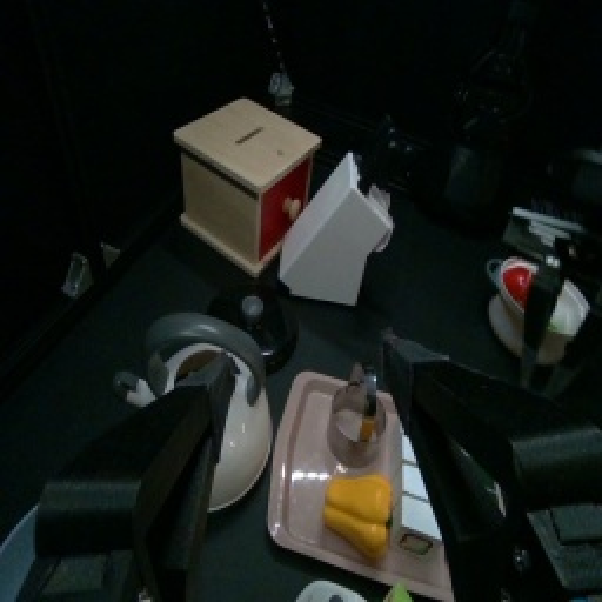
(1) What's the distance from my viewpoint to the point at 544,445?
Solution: 73 mm
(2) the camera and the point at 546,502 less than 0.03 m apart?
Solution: nope
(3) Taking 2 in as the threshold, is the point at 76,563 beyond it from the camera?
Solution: yep
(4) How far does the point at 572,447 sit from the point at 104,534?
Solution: 92 mm
